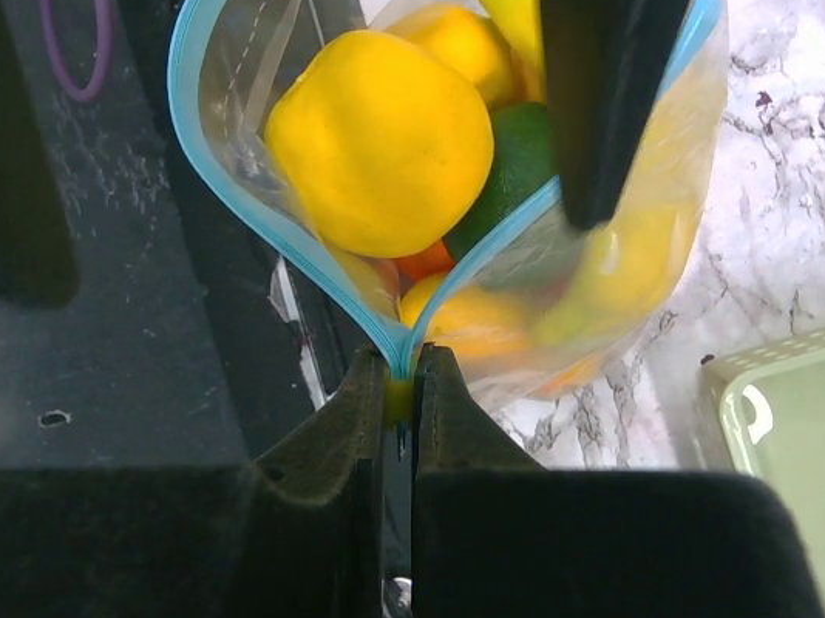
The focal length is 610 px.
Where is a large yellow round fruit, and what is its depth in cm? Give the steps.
Position in the image: (379, 138)
Edge pixels: (299, 78), (463, 215)
Span in pixels = √((463 − 299)² + (215 − 78)²) = 214 px
Physical span ≈ 6.8 cm
Depth = focal length × physical span ÷ span in pixels = 610 × 6.8 ÷ 214 = 19.4 cm
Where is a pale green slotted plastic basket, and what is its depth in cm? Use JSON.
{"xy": [822, 408], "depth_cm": 33.9}
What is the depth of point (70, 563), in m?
0.030
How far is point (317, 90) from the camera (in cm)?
18.7
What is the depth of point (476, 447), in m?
0.082
